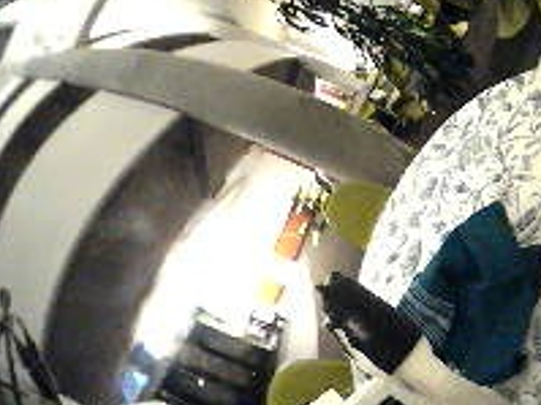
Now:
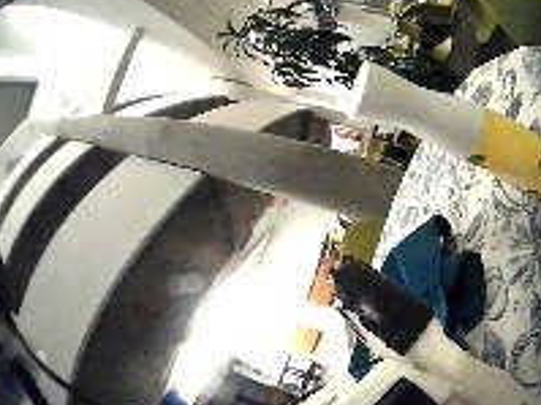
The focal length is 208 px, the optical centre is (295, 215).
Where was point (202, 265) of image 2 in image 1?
[172, 210]
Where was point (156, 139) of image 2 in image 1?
[133, 74]
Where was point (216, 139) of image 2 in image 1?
[199, 77]
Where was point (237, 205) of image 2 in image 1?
[213, 148]
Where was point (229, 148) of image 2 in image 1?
[214, 85]
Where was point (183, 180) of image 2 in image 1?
[157, 118]
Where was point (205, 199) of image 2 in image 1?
[179, 140]
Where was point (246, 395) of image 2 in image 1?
[210, 346]
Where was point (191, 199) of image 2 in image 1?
[165, 140]
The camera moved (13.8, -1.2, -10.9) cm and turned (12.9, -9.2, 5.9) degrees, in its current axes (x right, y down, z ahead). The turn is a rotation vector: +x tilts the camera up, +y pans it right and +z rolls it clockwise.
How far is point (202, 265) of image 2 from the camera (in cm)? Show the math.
Match in image 1: (172, 210)
Lens distortion: too large to triangulate
Estimated depth ~ 255.9 cm
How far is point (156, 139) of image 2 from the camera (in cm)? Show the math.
Match in image 1: (133, 74)
Lens distortion: too large to triangulate
Estimated depth ~ 221.9 cm
